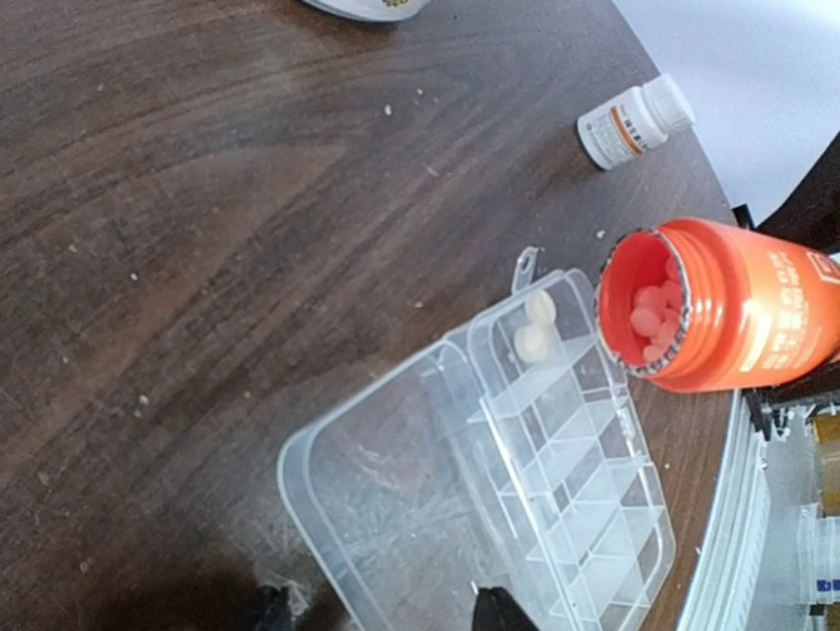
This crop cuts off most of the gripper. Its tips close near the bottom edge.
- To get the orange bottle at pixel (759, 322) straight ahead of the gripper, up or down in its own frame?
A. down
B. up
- B.
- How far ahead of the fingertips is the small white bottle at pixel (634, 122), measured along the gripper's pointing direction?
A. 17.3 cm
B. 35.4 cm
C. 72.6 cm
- A.
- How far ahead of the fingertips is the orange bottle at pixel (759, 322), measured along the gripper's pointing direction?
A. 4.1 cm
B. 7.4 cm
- A.
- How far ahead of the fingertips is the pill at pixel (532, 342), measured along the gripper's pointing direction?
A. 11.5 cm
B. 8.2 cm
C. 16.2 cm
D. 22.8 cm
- B.
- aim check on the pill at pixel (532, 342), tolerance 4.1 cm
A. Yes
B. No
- B.
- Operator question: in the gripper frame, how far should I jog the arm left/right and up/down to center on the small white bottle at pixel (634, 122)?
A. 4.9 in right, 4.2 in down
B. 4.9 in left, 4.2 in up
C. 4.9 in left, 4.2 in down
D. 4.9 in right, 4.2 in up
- D.
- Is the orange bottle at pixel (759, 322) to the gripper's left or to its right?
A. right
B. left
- A.
